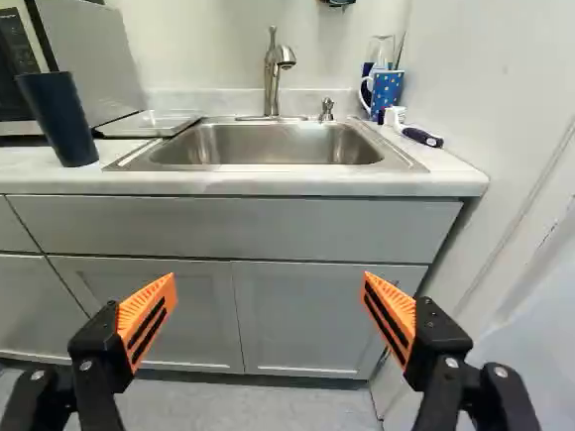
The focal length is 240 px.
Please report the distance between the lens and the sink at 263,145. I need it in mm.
786 millimeters
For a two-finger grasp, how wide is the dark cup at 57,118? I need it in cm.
7.8 centimeters
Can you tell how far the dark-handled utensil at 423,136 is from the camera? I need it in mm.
533 millimeters
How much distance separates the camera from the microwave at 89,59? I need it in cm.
59.2 centimeters
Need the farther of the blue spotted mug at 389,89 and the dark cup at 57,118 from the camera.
the blue spotted mug
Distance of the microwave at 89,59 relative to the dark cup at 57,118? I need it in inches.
12.6 inches
